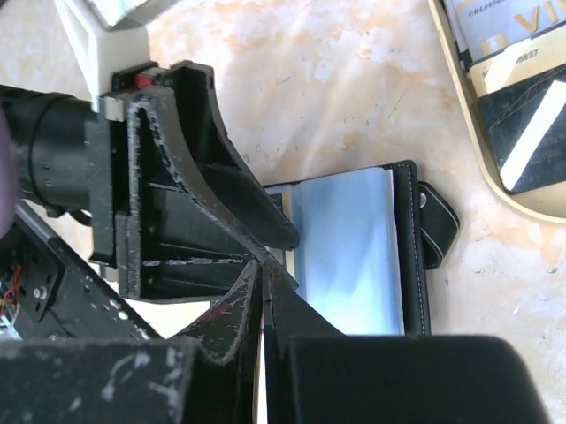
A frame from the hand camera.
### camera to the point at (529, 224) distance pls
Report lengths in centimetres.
about 20.0 centimetres

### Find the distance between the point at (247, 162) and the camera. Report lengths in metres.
about 0.291 metres

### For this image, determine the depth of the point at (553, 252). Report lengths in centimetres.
about 19.4 centimetres

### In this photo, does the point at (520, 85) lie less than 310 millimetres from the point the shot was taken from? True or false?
true

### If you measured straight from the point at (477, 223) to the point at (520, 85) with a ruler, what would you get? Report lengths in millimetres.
about 74 millimetres

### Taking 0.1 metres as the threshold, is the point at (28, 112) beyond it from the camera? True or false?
true

